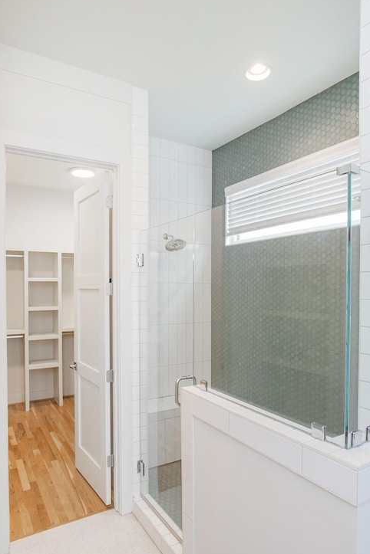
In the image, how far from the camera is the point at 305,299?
1.18 m

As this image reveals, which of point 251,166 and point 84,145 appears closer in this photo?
point 84,145

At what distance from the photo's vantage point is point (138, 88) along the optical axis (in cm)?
231

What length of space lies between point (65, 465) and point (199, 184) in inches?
103

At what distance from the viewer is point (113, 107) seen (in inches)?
87.6

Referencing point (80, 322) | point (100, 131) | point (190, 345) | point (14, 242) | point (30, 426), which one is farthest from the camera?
point (14, 242)

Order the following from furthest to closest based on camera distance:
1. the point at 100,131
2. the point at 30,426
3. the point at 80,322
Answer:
1. the point at 30,426
2. the point at 80,322
3. the point at 100,131

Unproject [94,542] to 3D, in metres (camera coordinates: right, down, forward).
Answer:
(-0.50, 1.45, 1.94)

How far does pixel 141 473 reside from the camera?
2240 mm

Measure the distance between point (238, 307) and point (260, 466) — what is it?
0.57 m

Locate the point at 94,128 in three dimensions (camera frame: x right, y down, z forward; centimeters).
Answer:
(-54, -89, 216)

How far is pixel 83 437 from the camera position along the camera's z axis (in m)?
2.63

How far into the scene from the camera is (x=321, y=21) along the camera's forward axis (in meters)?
1.73

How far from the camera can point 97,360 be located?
239 cm

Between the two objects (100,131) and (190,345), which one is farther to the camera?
(100,131)

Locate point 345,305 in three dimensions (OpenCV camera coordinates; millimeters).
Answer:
(464, 83, 1054)

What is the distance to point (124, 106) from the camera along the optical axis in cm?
226

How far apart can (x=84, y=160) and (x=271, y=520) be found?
196 cm

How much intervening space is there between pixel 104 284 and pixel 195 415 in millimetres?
1083

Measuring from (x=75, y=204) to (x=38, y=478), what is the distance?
207 cm

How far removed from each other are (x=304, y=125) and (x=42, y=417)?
3761 millimetres

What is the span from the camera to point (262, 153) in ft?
9.02

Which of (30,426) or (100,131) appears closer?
(100,131)
